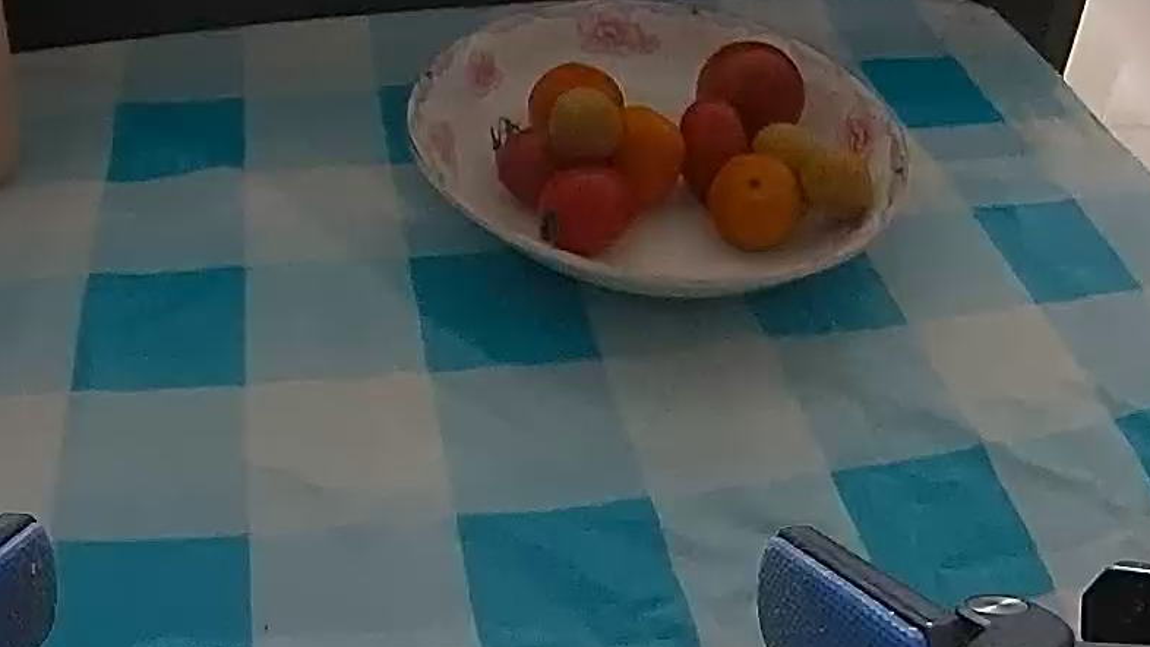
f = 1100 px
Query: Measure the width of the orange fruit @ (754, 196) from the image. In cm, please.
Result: About 3.2 cm
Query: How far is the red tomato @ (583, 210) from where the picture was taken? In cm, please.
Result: About 35.5 cm
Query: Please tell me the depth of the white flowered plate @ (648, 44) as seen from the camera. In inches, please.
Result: About 17.8 in
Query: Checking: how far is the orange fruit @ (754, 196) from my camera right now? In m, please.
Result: About 0.357 m
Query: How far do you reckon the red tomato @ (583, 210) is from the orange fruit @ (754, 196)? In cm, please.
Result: About 6.0 cm
